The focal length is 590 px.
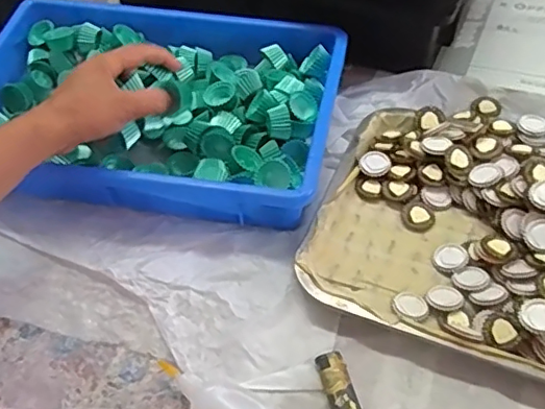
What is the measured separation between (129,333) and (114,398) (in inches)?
2.06

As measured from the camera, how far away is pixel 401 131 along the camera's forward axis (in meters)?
0.59

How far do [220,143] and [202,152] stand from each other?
0.02 meters

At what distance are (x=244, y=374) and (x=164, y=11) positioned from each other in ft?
1.34

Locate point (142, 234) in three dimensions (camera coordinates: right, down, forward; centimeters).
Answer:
(-11.9, 2.7, 52.9)

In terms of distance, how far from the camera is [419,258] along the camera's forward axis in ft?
1.65

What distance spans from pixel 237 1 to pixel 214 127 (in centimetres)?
16.5

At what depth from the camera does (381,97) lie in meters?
0.61

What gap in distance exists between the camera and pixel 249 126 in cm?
57.7

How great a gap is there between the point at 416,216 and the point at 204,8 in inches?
12.94

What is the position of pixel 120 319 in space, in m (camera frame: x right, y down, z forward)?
(-0.125, 0.094, 0.476)

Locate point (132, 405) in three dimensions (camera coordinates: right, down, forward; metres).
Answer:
(-0.104, 0.148, 0.431)

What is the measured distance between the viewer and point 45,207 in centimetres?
55.1

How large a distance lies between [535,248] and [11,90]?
526mm

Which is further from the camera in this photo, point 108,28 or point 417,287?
point 108,28

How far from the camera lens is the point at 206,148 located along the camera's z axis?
56.2 centimetres

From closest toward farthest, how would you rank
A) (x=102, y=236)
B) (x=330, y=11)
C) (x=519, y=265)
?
(x=519, y=265), (x=102, y=236), (x=330, y=11)

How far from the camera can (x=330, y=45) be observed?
2.025ft

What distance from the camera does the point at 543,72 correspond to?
0.63m

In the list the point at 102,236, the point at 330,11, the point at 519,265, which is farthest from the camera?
the point at 330,11

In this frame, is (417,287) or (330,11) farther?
(330,11)

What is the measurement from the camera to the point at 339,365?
1.418 ft

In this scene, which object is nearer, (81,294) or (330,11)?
(81,294)
